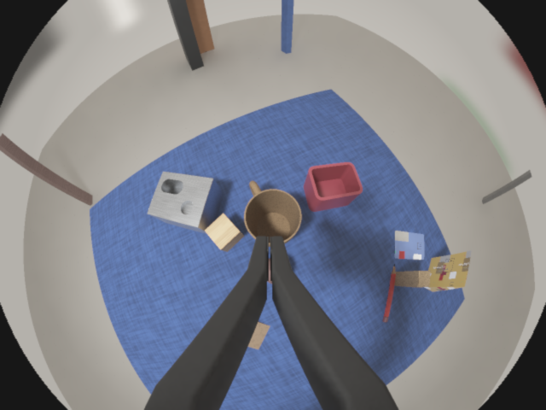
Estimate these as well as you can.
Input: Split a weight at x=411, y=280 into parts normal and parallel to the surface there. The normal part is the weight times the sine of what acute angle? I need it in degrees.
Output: 0
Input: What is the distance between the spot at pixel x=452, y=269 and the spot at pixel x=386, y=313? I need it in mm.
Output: 149
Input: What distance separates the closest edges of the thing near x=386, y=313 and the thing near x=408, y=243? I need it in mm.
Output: 12
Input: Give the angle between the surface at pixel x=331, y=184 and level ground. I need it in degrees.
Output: 1
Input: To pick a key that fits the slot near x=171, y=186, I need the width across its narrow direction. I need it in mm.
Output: 24
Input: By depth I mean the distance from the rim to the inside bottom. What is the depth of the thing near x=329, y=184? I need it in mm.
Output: 51
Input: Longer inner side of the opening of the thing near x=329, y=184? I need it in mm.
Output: 72
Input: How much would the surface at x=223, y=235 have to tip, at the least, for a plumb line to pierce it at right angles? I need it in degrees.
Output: 0
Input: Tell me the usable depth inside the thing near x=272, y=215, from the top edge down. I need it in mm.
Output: 78
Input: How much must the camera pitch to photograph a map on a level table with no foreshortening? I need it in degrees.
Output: 19
